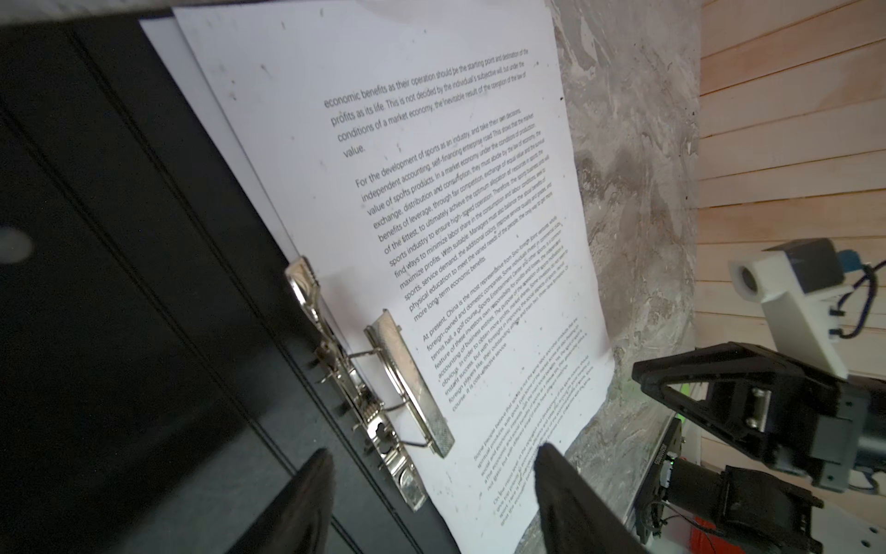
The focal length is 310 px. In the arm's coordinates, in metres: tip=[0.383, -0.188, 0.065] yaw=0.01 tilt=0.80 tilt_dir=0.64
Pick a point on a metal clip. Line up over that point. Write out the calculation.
Metal clip: pixel (407, 384)
Going straight down, the gripper lands at: (358, 412)
Gap right in the picture ≈ 0.018 m
Gap up in the picture ≈ 0.010 m
Picture right, in the arm's axes = (cos(yaw), sin(yaw)) = (cos(0.01), sin(0.01)) = (1.000, 0.010)
Picture up, in the arm's axes = (-sin(yaw), cos(yaw)) = (-0.010, 1.000)
Move = gap right * picture right + gap up * picture up = 0.018 * (1.000, 0.010) + 0.010 * (-0.010, 1.000) = (0.018, 0.010) m
Goal = tip + move = (0.383, -0.188) + (0.018, 0.010) = (0.401, -0.178) m
Length of the move = sqrt(0.018^2 + 0.010^2) = 0.021 m
Already lined up (within 0.02 m)? 0.021 >= 0.02, so no
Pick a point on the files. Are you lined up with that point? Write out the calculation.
Files: pixel (432, 144)
Going straight down, the gripper lands at: (358, 412)
Gap right in the picture ≈ 0.037 m
Gap up in the picture ≈ 0.113 m
Picture right, in the arm's axes = (cos(yaw), sin(yaw)) = (cos(0.01), sin(0.01)) = (1.000, 0.010)
Picture up, in the arm's axes = (-sin(yaw), cos(yaw)) = (-0.010, 1.000)
Move = gap right * picture right + gap up * picture up = 0.037 * (1.000, 0.010) + 0.113 * (-0.010, 1.000) = (0.036, 0.113) m
Goal = tip + move = (0.383, -0.188) + (0.036, 0.113) = (0.419, -0.075) m
Length of the move = sqrt(0.036^2 + 0.113^2) = 0.119 m
Lined up (within 0.02 m)? 0.119 >= 0.02, so no
